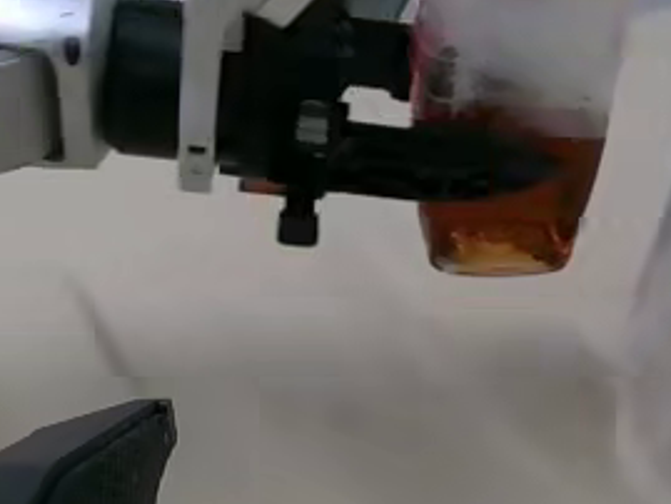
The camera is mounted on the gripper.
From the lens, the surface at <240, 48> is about 29.2 cm away.
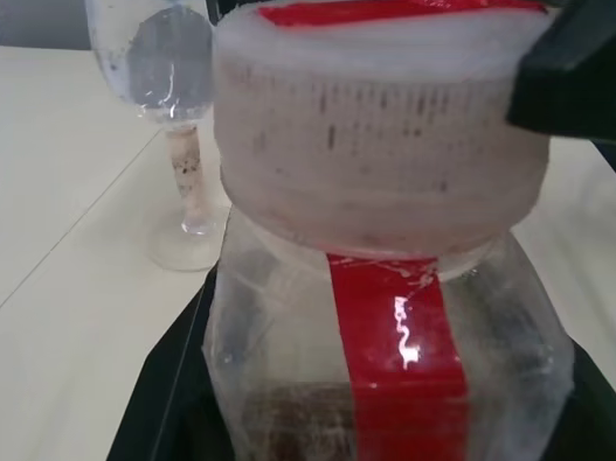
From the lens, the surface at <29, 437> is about 21.0 cm away.
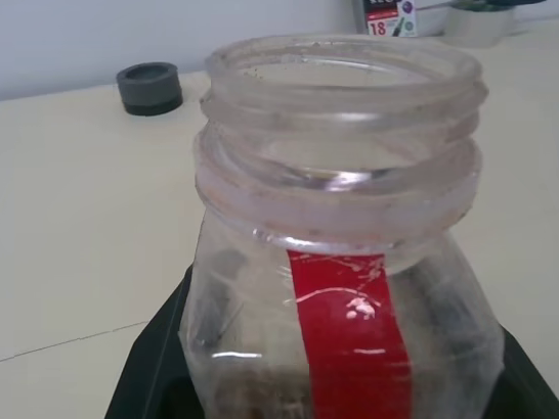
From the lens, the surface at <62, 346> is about 21.2 cm away.
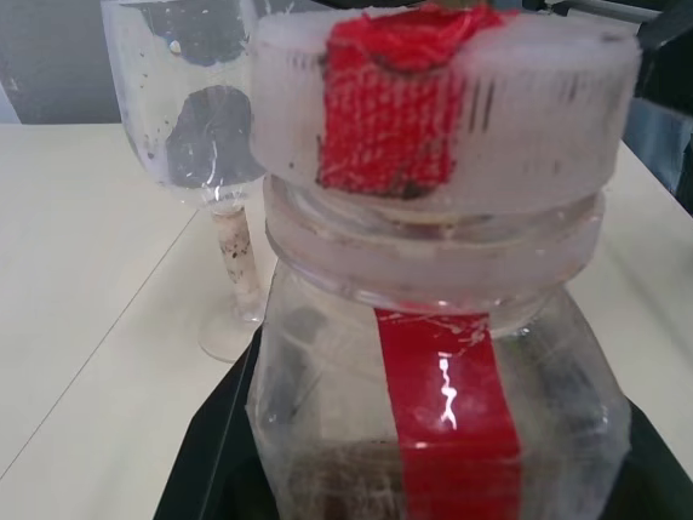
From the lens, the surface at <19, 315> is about 33.9 cm away.
